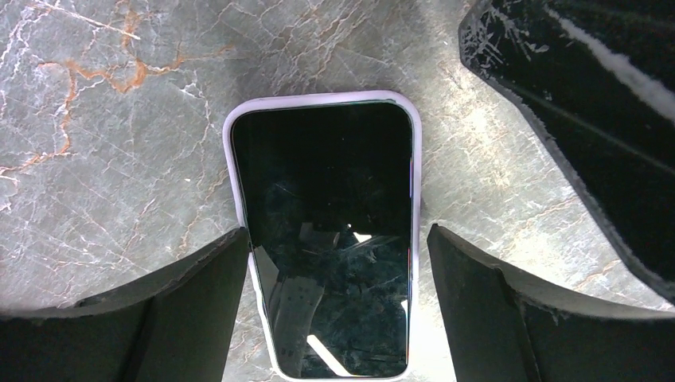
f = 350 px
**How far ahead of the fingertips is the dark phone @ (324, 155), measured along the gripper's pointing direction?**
19 mm

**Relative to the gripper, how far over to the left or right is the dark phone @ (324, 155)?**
left 6 mm

